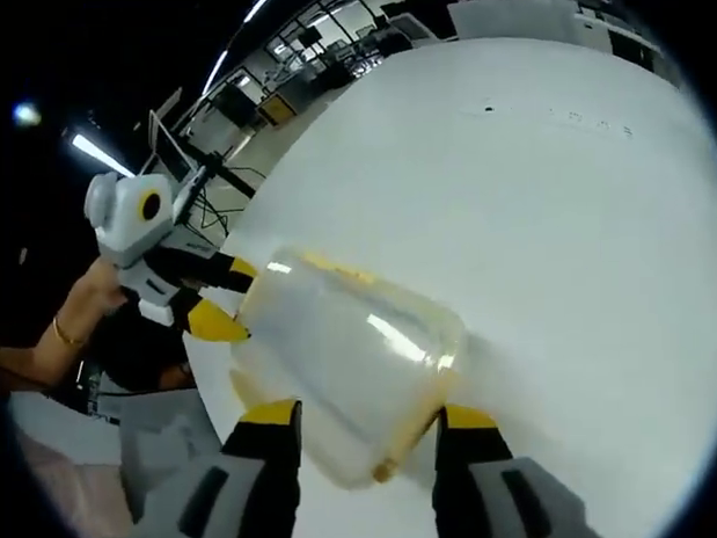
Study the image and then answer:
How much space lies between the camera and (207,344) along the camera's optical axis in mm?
367

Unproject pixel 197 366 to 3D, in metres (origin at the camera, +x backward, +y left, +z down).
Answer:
(-0.364, 0.309, 0.179)

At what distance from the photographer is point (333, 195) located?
13.17 inches

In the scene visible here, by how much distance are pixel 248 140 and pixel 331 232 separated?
588.6 centimetres

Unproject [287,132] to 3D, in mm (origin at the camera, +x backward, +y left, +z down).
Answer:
(-3451, 1164, -2254)

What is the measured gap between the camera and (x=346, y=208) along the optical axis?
301 mm

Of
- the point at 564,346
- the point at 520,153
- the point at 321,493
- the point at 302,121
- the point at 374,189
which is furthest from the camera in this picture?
the point at 302,121

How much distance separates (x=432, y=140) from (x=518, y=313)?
0.786 ft

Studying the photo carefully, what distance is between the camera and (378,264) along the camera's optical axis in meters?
0.231

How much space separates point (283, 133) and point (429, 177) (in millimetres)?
4249

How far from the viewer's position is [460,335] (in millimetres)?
156

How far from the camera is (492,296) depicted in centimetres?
15.8

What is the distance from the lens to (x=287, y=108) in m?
3.781

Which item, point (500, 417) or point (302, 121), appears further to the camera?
point (302, 121)

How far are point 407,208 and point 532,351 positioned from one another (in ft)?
0.588

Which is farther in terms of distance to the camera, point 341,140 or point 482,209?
point 341,140

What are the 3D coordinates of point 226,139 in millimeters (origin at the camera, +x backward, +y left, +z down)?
(-4394, 2993, -2984)

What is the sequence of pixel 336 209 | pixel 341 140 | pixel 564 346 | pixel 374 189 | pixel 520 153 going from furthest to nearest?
pixel 341 140 > pixel 336 209 > pixel 374 189 > pixel 520 153 > pixel 564 346

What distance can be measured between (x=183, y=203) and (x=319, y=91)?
480.0 centimetres

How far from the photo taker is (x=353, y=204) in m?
0.296

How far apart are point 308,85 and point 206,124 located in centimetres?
242.5

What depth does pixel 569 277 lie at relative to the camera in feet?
0.421

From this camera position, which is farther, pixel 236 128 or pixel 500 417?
pixel 236 128
